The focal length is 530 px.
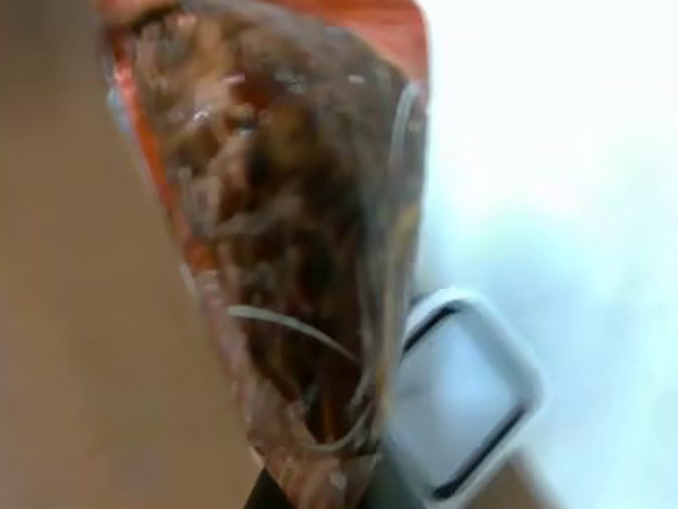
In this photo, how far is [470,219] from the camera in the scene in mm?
293

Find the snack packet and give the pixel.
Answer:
(274, 220)

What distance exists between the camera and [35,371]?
9.65 inches

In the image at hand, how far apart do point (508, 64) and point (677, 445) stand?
201mm

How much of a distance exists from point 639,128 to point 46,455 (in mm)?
293

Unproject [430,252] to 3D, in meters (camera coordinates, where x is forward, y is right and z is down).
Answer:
(0.321, 0.054, -0.001)

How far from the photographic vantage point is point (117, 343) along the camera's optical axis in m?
0.269

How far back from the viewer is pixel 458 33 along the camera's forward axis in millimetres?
257

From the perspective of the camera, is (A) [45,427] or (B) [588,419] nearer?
(A) [45,427]

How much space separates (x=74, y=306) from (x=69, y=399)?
1.85 inches

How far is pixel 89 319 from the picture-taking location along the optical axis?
267mm

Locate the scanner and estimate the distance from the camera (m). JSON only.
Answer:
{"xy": [465, 383], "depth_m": 0.271}

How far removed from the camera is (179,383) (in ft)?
0.913

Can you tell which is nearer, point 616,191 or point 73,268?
point 616,191

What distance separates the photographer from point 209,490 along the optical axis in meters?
0.266

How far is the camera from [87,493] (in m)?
0.238

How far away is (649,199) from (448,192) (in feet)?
0.320

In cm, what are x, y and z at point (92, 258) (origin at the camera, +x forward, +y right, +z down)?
(27.9, -13.2, 0.2)

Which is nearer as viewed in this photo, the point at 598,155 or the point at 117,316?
the point at 598,155
